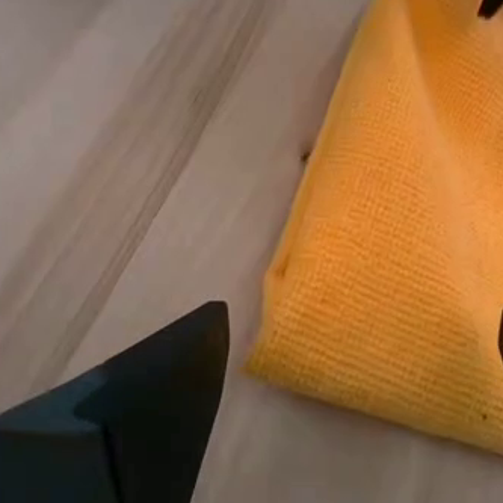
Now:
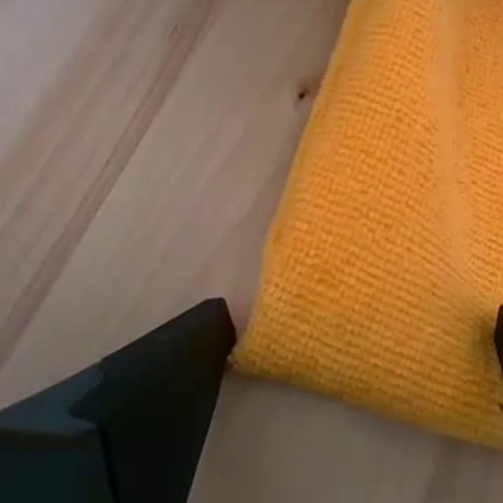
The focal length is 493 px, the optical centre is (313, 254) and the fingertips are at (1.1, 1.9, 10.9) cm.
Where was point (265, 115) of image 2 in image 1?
[272, 173]
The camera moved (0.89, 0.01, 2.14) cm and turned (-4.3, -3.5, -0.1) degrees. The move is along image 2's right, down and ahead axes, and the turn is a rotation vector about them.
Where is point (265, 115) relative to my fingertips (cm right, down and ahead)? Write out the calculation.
Same point in image 1: (272, 173)
Lens distortion: small
Without the rotation = (272, 173) rotated by (4.3, 3.5, 0.1) degrees = (302, 135)
Shift in x = 302 − 265 = 37 px
Pixels from centre = 302 − 313 = -11 px
Depth = (focal length × move right − pixels from centre × move ahead) / shift = (493 × 0.89 − (-11) × 2.14) / 37 = (438.77 − (-23.54)) / 37 = 462.31 / 37 = 12.5 cm
Right of the camera = (x − centre x) × depth / focal length = (265 − 313) × 12.5 / 493 = -1.2 cm
Down from the camera = (y − centre y) × depth / focal length = (115 − 254) × 12.5 / 493 = -3.5 cm
From the fingertips = (right, down, depth) − fingertips = (-1.2, -3.5, 12.5) − (1.1, 1.9, 10.9) = (-2.3, -5.4, 1.6) cm
Between the fingers? no
